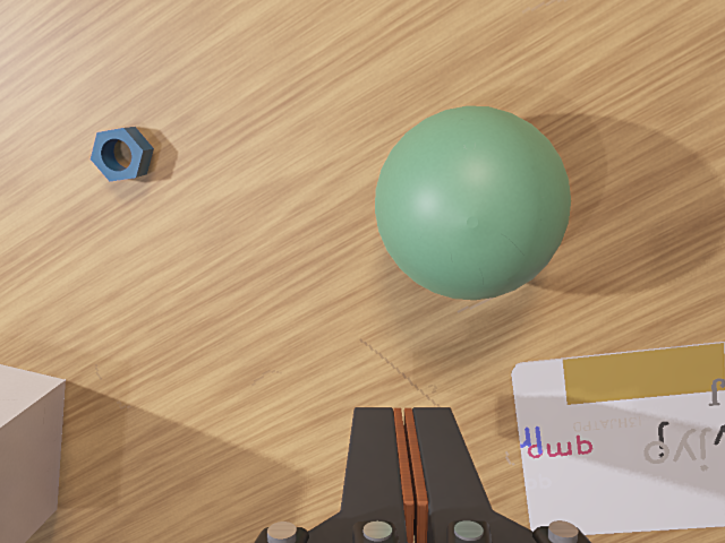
Query: how far between the nut at (108,157) and the spot at pixel (309,205)
Tell me briefly.
Result: Just about 5.4 centimetres.
Query: how far between the spot at pixel (17,492) and the spot at pixel (705,123)
Tell me briefly.
Result: Just about 20.4 centimetres.
Query: how far between the card at (690,434) and the ball at (472,203)
Tell me briefly.
Result: Just about 10.0 centimetres.
Query: how far between the spot at pixel (483,415) and the spot at pixel (74,380)
Tell me briefly.
Result: Just about 12.0 centimetres.
Query: how far between the spot at pixel (539,317) and the spot at pixel (178,15)
Tell me briefly.
Result: Just about 12.0 centimetres.
